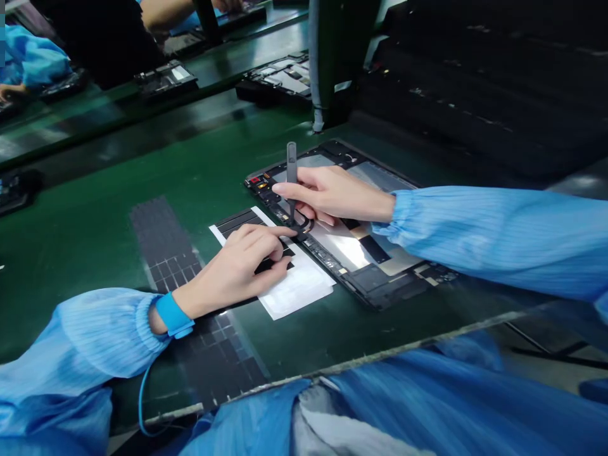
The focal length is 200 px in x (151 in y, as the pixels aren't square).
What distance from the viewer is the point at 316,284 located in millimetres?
210

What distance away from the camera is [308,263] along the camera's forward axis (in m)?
0.221

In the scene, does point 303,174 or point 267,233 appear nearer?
point 267,233

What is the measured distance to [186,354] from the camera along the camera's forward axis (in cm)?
16.9

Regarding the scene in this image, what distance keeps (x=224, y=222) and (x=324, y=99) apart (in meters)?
0.265

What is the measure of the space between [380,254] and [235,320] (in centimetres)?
16.7

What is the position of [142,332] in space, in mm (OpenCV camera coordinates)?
(-132, 116, 133)

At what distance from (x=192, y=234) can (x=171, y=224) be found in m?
0.044

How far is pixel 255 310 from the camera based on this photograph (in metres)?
0.196

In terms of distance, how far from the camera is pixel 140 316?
0.140m

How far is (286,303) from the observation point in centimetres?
19.5

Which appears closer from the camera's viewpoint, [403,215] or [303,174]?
[403,215]

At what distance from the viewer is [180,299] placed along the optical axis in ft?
0.533

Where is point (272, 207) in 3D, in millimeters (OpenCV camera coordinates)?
(-40, -34, 245)

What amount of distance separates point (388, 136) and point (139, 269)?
40.3 centimetres

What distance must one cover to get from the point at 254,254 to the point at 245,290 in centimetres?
4.7

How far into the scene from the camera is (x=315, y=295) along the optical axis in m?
0.203

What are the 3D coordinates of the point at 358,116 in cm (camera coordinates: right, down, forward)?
(7.4, -21.4, 32.0)

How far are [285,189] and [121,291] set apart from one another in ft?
0.748

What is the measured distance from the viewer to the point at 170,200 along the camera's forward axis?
268 millimetres
